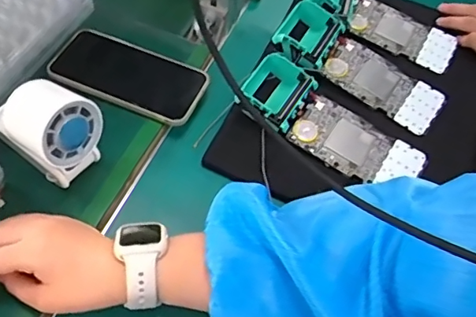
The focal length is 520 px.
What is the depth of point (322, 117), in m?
0.49
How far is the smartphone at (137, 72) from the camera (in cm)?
54.8
